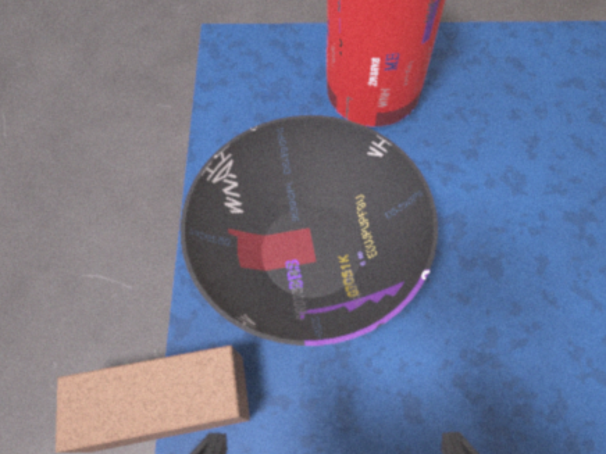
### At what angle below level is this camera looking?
About 64°

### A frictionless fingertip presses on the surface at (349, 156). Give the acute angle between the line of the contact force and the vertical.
About 51°

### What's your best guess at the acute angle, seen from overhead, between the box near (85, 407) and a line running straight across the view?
About 9°

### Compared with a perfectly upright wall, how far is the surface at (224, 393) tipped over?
About 90°

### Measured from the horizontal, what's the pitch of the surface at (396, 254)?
About 48°

